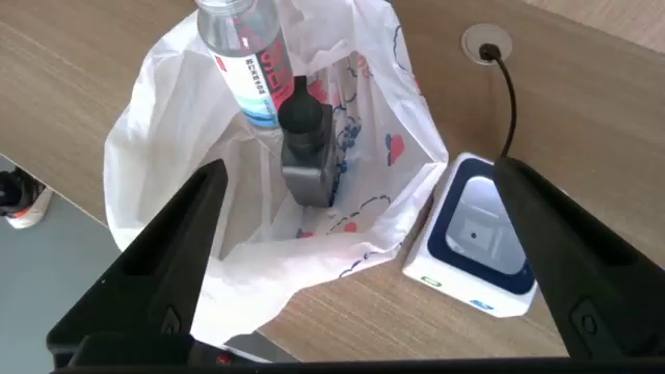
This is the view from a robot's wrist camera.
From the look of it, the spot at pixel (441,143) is 25.6 cm from the camera.
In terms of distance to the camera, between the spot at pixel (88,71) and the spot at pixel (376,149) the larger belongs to the spot at pixel (88,71).
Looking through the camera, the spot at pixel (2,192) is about 113.1 cm away.
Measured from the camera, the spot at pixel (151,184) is 33.1 cm away.
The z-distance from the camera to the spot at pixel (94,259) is 105.7 cm.
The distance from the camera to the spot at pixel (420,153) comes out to 28.7 cm.
